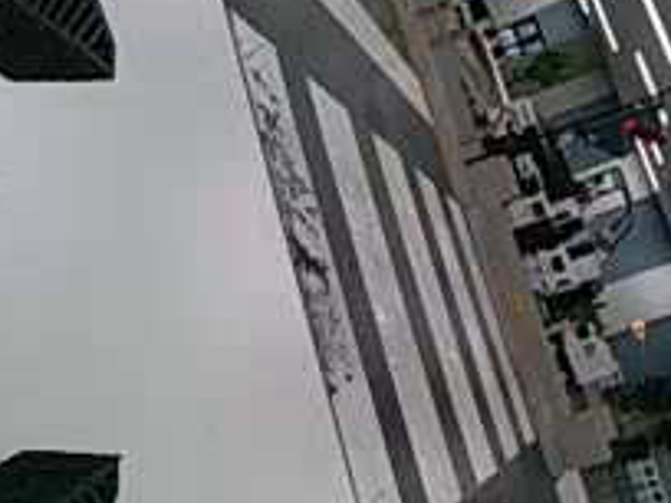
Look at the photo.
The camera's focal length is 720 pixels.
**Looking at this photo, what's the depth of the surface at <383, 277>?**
3688 millimetres

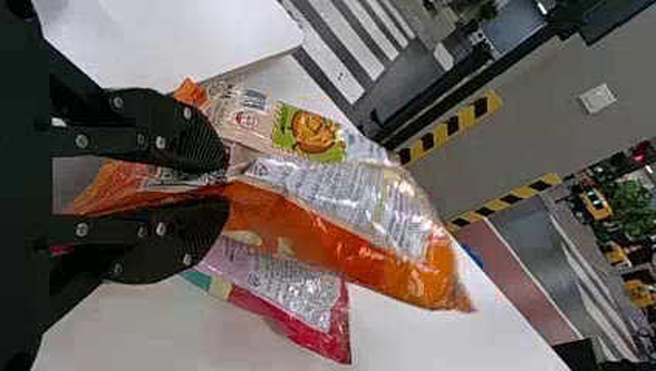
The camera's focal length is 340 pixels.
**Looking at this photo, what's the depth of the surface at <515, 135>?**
2054 millimetres

